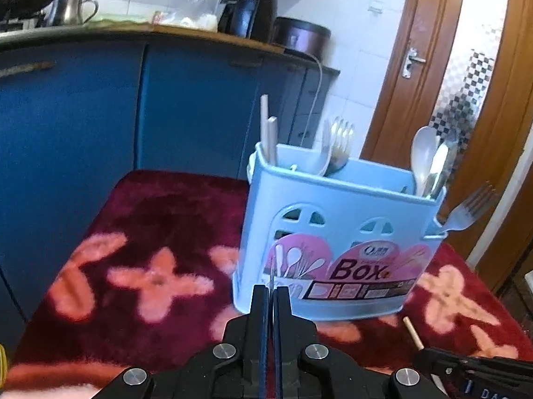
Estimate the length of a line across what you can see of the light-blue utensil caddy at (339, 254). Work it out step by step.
Physical span ≈ 15.6 cm
Endpoints: (327, 320), (357, 159)
Span in pixels = sqrt((357 - 327)^2 + (320 - 159)^2) = 164 px
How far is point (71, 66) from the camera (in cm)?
35.6
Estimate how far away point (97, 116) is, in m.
0.462
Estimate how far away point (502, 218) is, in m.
1.249
